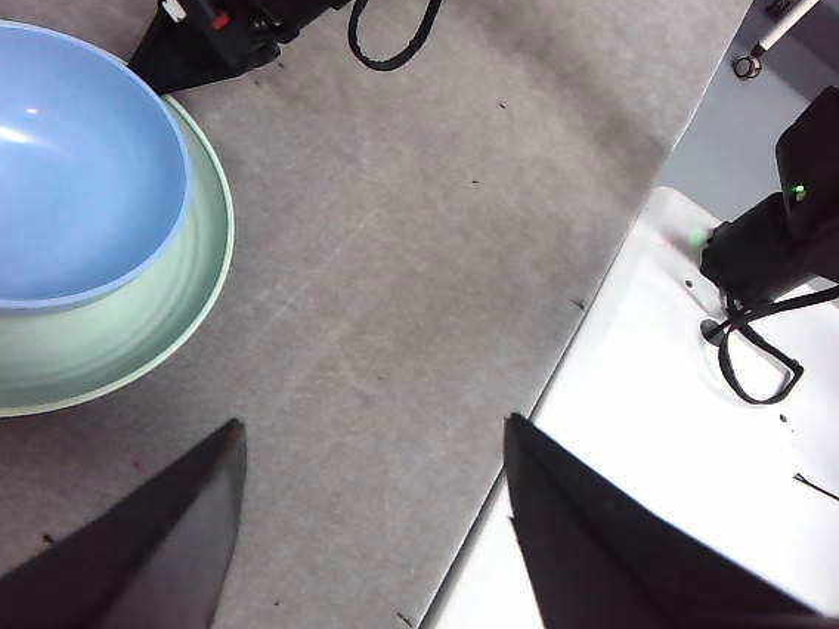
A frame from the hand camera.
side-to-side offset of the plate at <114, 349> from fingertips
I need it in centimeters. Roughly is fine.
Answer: Something like 11 cm to the left.
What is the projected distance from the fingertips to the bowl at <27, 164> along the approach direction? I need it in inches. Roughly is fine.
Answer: I'd say 8 in.
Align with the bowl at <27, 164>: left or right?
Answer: Left.
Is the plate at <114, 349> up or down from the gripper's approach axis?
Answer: You'd move down.
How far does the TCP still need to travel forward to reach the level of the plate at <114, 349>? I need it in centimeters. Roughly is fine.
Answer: Approximately 16 cm.
